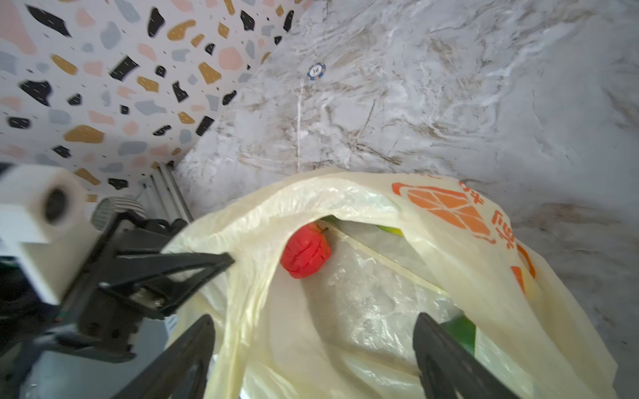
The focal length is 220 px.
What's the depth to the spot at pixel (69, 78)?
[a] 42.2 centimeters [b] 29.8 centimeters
[a]
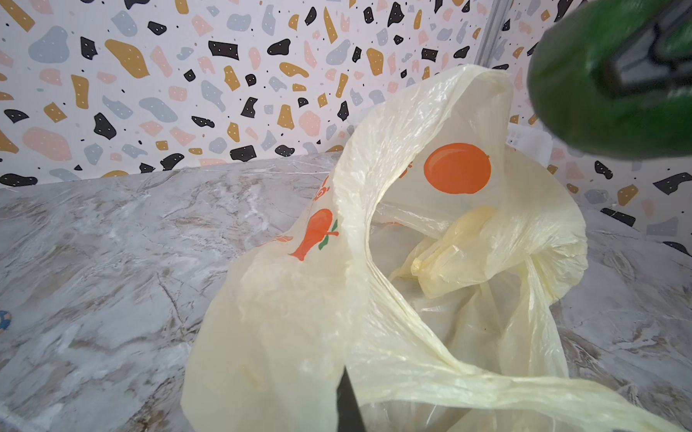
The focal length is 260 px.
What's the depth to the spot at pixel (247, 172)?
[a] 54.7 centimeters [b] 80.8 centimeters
[a]
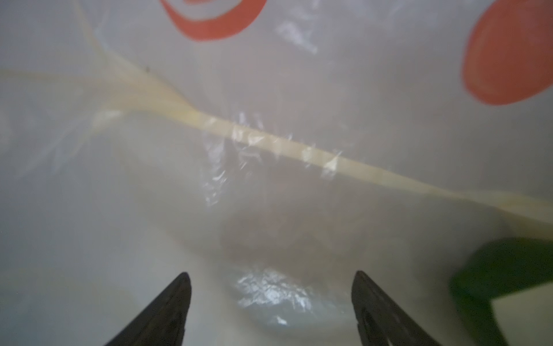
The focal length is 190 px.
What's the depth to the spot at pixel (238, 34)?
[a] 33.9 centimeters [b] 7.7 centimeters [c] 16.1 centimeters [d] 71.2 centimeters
[c]
